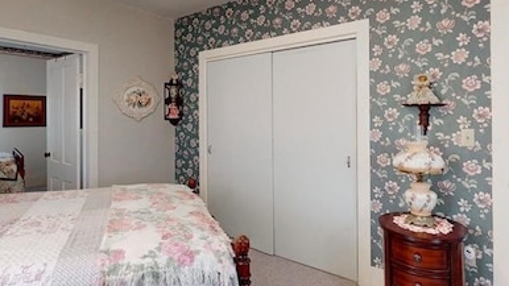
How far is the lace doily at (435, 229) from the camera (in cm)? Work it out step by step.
Endpoints: (393, 222), (453, 227)
Physical span ~ 34.4 cm
Span in the image = sqrt((453 - 393)**2 + (227 - 222)**2) = 60 px
Focal length ~ 340 px
Depth = focal length * physical span / span in the image = 340 * 34.4 / 60 = 194.9 cm
